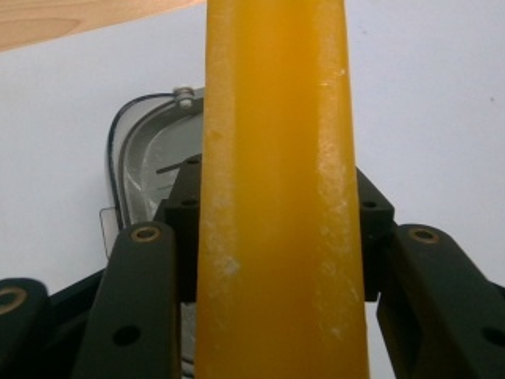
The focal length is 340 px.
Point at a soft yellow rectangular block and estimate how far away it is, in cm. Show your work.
Location: (281, 321)
Opposite edges: (202, 189), (355, 189)
Size in the image = 355 - 202 = 153 px
True size ≈ 3.4 cm
Depth = focal length · true size / size in the image = 340 · 3.4 / 153 = 7.6 cm
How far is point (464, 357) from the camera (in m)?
0.048
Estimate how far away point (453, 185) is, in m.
0.219
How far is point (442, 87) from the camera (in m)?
0.236
